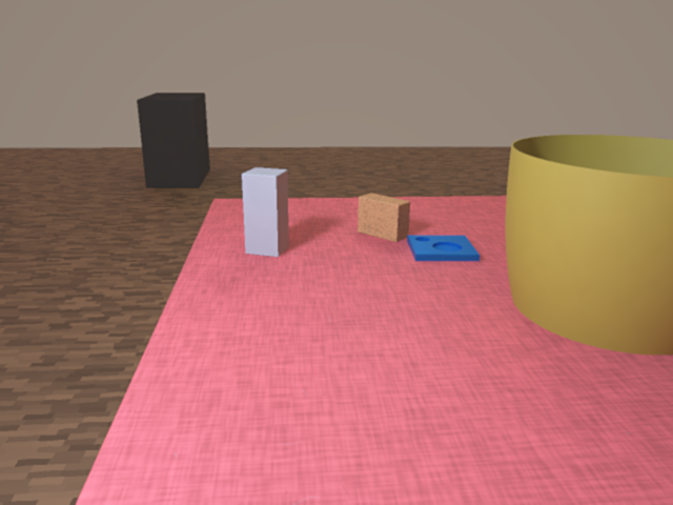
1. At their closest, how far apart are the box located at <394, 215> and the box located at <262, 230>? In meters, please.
0.10
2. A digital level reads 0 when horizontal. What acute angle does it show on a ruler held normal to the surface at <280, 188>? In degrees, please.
0
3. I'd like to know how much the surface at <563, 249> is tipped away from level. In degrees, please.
84
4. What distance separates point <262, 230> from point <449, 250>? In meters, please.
0.21
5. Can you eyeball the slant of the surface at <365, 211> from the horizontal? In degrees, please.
90
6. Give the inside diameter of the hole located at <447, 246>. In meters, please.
0.03
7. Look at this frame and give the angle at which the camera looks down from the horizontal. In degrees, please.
20
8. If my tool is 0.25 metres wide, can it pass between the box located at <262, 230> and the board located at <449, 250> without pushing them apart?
nope
